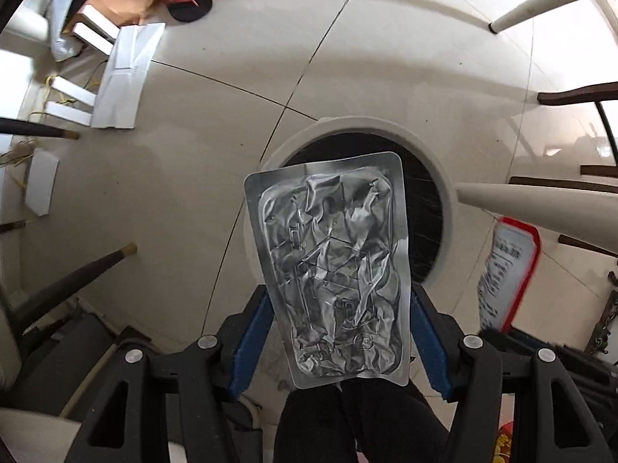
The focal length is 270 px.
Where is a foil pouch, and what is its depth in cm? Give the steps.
Position in the image: (327, 223)
Opposite edges: (267, 286), (409, 266)
Size in the image = sqrt((409 - 267)^2 + (286 - 266)^2) = 143 px
Physical size ≈ 5.6 cm
Distance = focal length * physical size / size in the image = 270 * 5.6 / 143 = 10.6 cm
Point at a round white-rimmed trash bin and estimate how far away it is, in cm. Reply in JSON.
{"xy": [327, 127], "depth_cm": 27.1}
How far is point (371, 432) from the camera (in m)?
0.341
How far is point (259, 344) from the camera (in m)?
0.085
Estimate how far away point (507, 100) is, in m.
0.600
